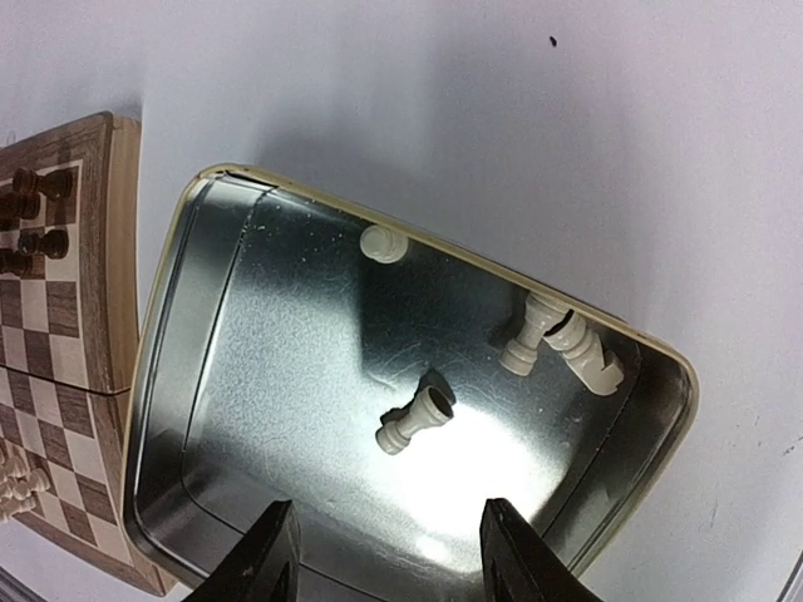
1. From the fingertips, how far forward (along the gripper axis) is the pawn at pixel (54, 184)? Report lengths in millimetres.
118 millimetres
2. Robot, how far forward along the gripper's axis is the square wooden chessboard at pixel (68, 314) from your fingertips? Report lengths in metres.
0.104 metres
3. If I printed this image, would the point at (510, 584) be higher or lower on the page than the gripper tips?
lower
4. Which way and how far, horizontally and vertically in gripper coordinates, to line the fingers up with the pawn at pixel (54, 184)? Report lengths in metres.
0.170 metres to the left, 0.067 metres up
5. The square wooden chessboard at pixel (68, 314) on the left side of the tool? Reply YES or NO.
YES
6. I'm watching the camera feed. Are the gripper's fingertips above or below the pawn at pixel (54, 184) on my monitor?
below
